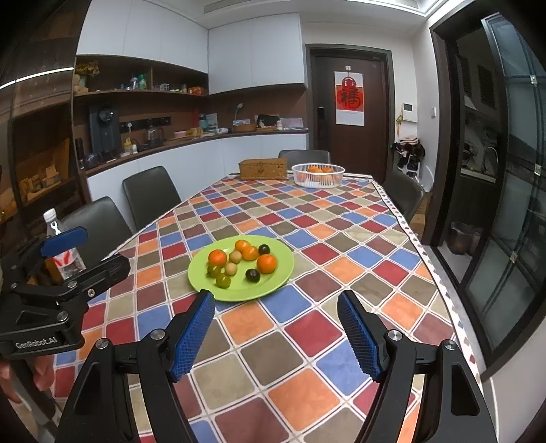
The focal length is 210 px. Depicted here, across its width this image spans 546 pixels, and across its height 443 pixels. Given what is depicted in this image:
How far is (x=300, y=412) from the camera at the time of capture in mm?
179

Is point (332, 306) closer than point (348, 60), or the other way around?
point (332, 306)

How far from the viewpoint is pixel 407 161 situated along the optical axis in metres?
1.712

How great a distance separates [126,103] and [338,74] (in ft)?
7.161

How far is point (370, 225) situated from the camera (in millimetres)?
585

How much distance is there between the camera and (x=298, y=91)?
6.119 feet

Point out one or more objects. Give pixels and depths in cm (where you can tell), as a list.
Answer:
- green plate (280,273): 39.3 cm
- wicker box (263,169): 106.1 cm
- white basket (318,176): 86.7 cm
- water bottle (63,254)

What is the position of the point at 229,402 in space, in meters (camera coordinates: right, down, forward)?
(-0.057, 0.205, 0.192)

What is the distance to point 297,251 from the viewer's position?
0.480 metres

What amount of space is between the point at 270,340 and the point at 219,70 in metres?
2.378

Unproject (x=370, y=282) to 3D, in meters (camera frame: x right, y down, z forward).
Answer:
(0.182, 0.093, 0.374)

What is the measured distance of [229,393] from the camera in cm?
20.4

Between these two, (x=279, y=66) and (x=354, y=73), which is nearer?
(x=279, y=66)

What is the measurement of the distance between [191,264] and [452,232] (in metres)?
2.171

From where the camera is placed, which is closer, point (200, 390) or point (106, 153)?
point (200, 390)

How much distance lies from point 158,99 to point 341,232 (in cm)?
204.0

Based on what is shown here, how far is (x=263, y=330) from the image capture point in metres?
0.297

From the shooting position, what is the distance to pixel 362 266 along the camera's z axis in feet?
1.371
